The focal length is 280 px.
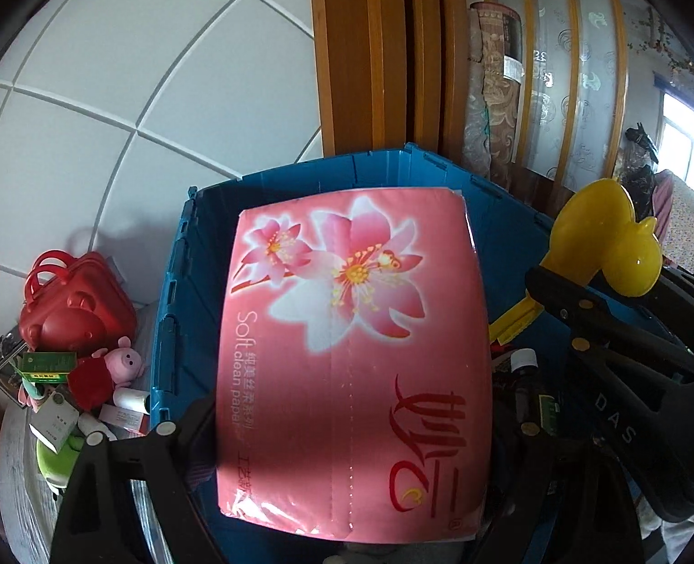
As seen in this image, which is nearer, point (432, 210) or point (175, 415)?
point (432, 210)

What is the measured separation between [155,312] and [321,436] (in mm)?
722

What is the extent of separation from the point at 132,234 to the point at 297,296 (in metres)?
0.67

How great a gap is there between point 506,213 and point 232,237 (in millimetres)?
426

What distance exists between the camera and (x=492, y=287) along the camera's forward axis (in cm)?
35.6

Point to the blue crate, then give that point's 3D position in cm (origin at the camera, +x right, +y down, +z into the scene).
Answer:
[183, 278], at (-14.3, -0.4, 21.4)

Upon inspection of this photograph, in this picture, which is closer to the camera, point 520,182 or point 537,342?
point 537,342

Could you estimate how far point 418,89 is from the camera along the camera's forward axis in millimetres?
609

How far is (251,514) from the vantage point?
0.195ft

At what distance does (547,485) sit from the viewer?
41 mm

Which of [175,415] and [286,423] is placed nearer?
[286,423]

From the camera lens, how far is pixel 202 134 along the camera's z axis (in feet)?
1.67

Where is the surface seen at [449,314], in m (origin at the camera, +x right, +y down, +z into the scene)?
(0.028, 0.009, 0.072)

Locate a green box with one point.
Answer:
(47, 367)

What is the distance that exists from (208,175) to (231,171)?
0.06 metres

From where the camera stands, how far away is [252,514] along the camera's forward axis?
59mm

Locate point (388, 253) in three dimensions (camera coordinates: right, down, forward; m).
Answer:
(0.012, -0.008, 0.081)

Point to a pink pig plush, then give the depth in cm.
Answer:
(124, 362), 38.6 cm

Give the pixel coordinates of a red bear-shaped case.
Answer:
[76,301]

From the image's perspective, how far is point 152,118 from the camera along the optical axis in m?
0.42

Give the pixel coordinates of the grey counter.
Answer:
[22, 483]

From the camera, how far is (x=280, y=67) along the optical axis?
0.52 metres
